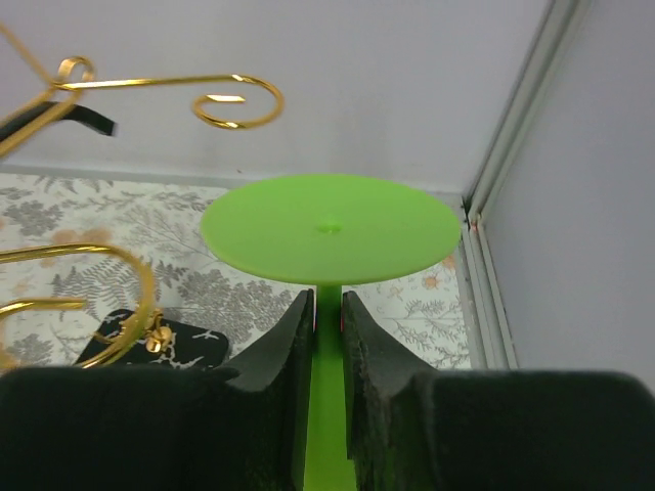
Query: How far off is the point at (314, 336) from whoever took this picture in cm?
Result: Roughly 12.7cm.
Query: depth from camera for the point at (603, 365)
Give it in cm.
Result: Somewhere near 34.3cm.
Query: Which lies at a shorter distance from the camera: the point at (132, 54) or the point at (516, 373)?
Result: The point at (516, 373), it seems.
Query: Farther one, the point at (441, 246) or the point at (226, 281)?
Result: That would be the point at (226, 281).
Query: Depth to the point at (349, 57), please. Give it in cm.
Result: 46.7cm.
